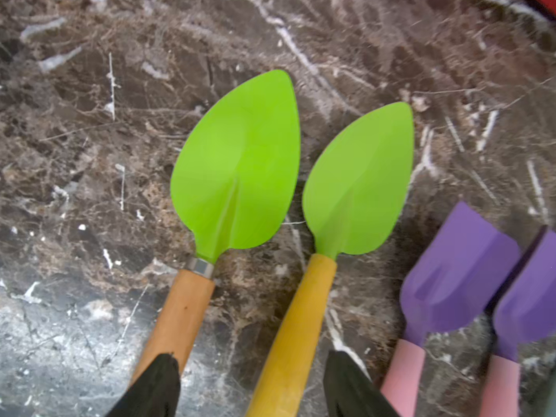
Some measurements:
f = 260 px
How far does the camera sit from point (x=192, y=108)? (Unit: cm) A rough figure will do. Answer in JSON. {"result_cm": 16}
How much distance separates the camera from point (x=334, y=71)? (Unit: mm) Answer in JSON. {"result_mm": 193}
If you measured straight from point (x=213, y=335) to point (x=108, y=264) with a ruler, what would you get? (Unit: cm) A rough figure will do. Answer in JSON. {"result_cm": 7}
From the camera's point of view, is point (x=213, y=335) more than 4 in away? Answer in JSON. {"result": true}
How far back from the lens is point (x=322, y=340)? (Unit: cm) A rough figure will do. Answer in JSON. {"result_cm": 18}
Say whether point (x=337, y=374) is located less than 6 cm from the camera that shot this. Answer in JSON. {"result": false}
